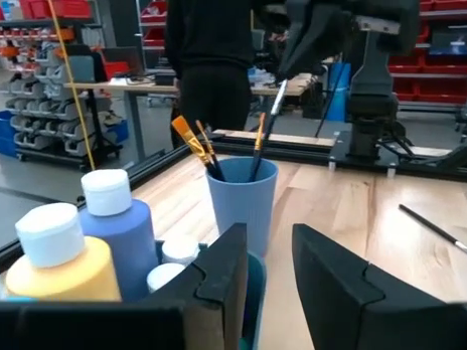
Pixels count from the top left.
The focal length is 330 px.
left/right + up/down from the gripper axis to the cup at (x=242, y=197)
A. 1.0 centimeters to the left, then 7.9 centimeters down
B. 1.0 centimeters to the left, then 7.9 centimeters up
A.
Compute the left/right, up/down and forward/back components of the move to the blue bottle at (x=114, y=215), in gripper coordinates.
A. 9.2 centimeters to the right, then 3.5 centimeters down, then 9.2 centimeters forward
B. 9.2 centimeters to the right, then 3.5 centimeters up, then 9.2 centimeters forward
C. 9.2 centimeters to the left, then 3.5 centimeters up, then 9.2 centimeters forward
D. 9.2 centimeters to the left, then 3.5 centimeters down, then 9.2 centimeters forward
D.
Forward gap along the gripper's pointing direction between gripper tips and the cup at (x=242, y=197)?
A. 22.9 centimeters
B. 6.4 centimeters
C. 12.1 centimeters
A.
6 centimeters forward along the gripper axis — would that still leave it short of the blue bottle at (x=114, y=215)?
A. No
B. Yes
B.
